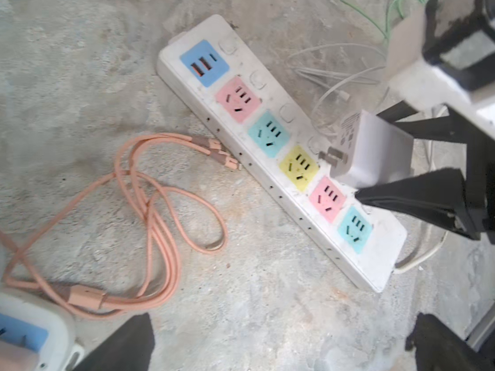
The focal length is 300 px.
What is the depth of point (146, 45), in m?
0.284
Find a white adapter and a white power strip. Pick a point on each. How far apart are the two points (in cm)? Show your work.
White adapter: at (370, 155), depth: about 20.8 cm
White power strip: at (210, 68), depth: about 27.6 cm
Difference across the image: about 14.9 cm
Depth difference = 27.6 - 20.8 = 6.8 cm
Straight-line distance = sqrt(difference across the image^2 + depth difference^2) = sqrt(14.9^2 + 6.8^2) = 16.4 cm
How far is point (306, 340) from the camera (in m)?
0.287
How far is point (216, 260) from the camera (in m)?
0.267
